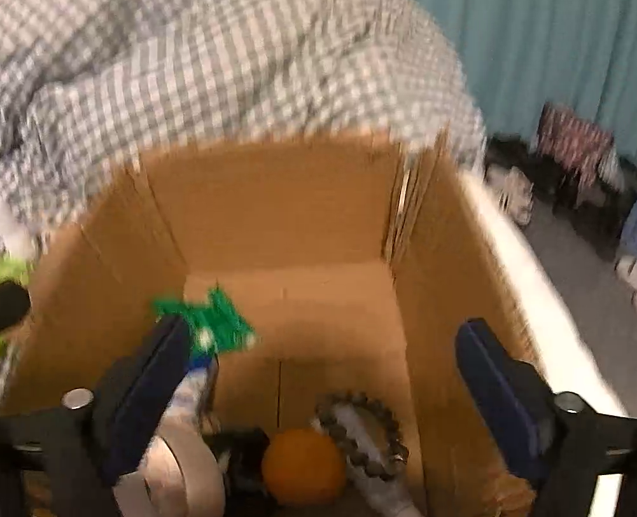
Based on this photo, what's the distance between the white tube at (389, 493) and the surface at (445, 191)?
a. 32.1 cm
b. 21.0 cm
c. 13.7 cm
b
Which one is deeper in the image, the surface at (362, 402) or the surface at (170, 298)?
a. the surface at (362, 402)
b. the surface at (170, 298)
b
What distance separates the white tube at (389, 493) from the camera?
a. 15.5 cm
b. 10.7 cm
c. 22.5 cm
c
Depth estimate for the surface at (194, 449), please.
a. 35.1 cm
b. 106.8 cm
c. 61.2 cm
d. 20.1 cm
d
Range to the surface at (445, 191)?
a. 26.0 cm
b. 15.3 cm
a
